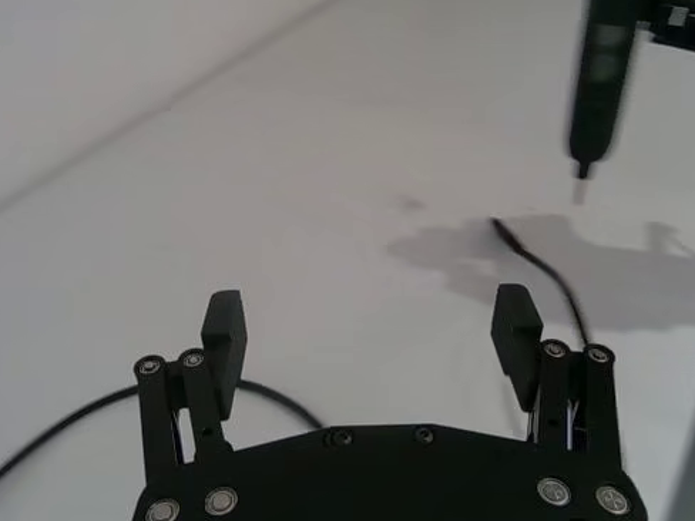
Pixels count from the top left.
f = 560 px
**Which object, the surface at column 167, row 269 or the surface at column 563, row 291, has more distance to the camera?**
The surface at column 167, row 269.

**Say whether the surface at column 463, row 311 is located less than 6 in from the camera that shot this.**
No.

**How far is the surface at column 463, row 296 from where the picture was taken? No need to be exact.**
14 in.

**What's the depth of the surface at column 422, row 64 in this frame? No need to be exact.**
24 in.

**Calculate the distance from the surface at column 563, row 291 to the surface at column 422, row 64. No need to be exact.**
14 in.

